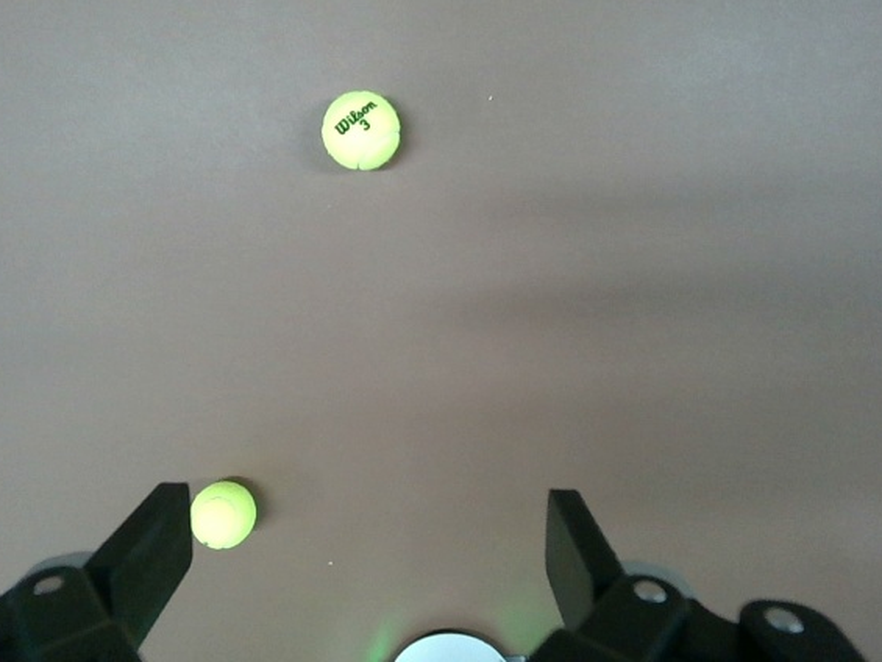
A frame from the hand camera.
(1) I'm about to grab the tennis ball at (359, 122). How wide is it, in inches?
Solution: 2.6 in
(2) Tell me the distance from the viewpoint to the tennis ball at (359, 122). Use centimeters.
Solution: 51.2 cm
